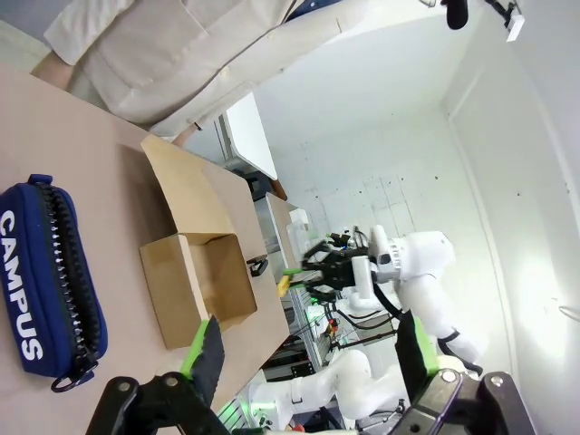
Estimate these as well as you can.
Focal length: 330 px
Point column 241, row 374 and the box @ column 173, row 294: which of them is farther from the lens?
point column 241, row 374

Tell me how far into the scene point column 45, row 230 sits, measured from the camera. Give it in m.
0.261

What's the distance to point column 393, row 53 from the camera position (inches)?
82.9

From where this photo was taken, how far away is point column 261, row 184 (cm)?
329.7

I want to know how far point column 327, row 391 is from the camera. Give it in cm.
91.7

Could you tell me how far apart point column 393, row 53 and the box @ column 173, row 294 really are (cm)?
230.4

